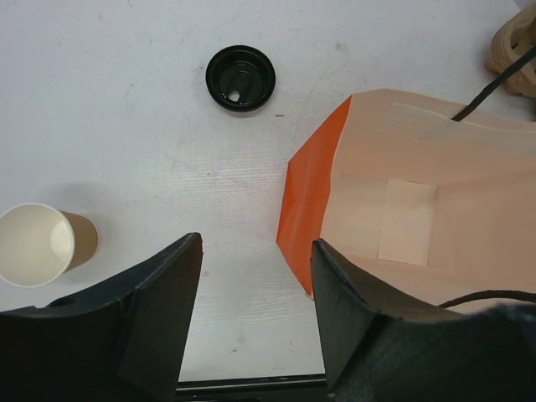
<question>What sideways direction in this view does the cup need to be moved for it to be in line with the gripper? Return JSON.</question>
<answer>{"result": "right"}</answer>
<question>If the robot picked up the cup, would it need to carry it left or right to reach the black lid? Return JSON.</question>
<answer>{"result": "right"}</answer>
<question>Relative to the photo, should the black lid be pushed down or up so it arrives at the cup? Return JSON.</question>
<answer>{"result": "down"}</answer>
